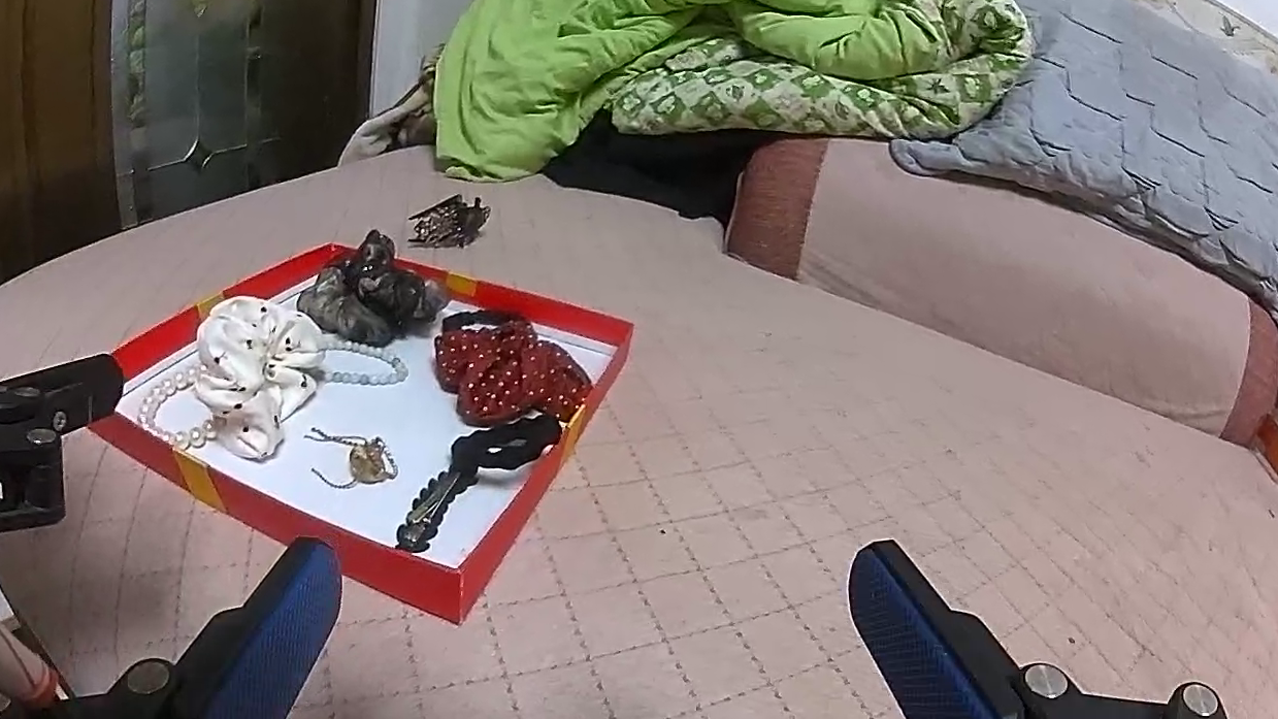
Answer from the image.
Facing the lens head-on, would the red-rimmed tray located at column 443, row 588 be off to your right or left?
right
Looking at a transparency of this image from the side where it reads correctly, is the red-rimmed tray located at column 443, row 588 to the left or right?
left
